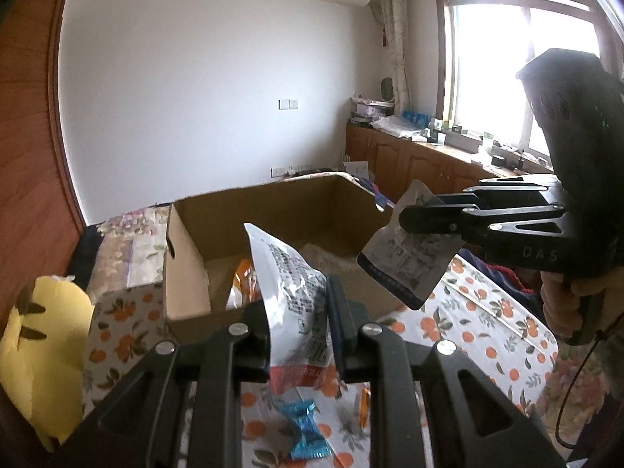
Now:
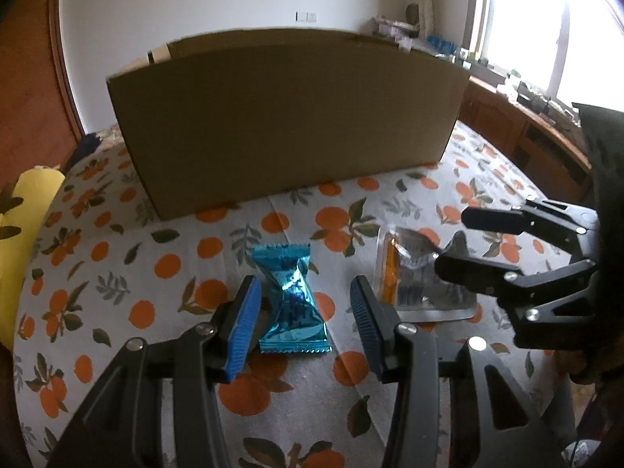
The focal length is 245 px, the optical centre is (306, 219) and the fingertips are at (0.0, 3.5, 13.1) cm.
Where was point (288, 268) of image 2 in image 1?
[302, 415]
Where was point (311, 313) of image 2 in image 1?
[318, 436]
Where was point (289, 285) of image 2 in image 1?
[304, 425]
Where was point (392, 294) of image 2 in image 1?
[365, 421]
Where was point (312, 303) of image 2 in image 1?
[318, 431]
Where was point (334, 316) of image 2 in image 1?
[331, 434]
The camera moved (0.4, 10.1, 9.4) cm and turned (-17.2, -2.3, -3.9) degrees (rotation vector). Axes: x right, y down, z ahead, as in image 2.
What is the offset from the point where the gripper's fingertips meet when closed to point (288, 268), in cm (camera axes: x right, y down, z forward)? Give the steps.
Same point in image 1: (302, 415)
Lens distortion: too large to triangulate
Depth ≈ 13.7 cm
Right of the camera = (x − centre x) × depth ÷ focal length = (288 − 306) × 13.7 ÷ 245 = -1.0 cm
Down from the camera = (y − centre y) × depth ÷ focal length = (268 − 219) × 13.7 ÷ 245 = 2.7 cm
Offset = (right, down, depth) − fingertips = (-1.0, 2.7, 13.7) − (0.0, 3.5, 13.1) = (-1.0, -0.8, 0.6) cm
Would closing now pinch that exact spot? maybe
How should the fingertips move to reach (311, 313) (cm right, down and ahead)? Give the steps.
Same point in image 1: (318, 436)
Lens distortion: too large to triangulate
Depth ≈ 12.7 cm
Right of the camera ≈ 0.3 cm
Down from the camera ≈ 5.1 cm
Offset = (right, down, depth) − fingertips = (0.3, 5.1, 12.7) − (0.0, 3.5, 13.1) = (0.3, 1.6, -0.4) cm
Would closing now pinch that exact spot? maybe
